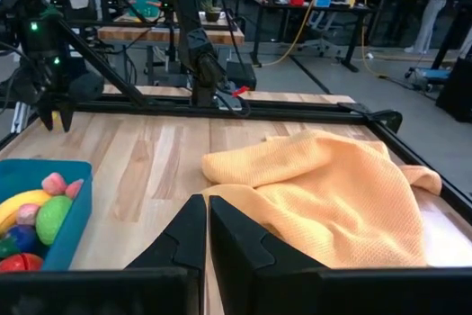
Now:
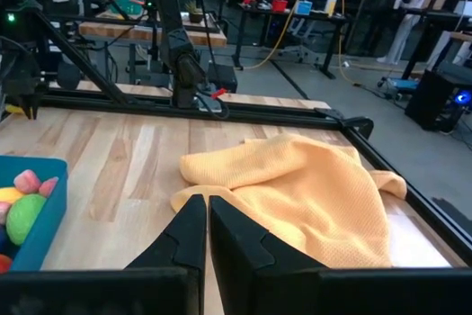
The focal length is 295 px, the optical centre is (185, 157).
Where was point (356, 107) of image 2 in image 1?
[382, 100]
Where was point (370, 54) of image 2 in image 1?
[397, 44]
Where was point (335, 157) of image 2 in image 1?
[362, 152]
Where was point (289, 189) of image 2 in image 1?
[315, 186]
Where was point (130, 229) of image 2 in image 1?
[154, 228]
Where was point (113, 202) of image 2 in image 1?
[137, 202]
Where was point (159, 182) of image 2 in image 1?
[181, 181]
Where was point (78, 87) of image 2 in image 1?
[99, 91]
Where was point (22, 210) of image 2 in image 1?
[50, 211]
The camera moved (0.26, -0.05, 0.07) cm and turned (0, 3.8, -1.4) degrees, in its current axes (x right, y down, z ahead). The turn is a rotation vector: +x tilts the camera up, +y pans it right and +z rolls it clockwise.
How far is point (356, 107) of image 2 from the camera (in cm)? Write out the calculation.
In image 1: (382, 100)
Lens distortion: small
Without the rotation = (382, 100) rotated by (0, -3.8, 1.4) degrees = (356, 107)
Shift in x = 356 - 356 = 0 px, too small to triangulate
Depth ≈ 316.1 cm
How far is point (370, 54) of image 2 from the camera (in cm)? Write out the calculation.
In image 1: (397, 44)
Lens distortion: small
Without the rotation = (397, 44) rotated by (0, -3.8, 1.4) degrees = (371, 54)
Shift in x = 371 - 370 = 1 px, too small to triangulate
Depth ≈ 459.0 cm
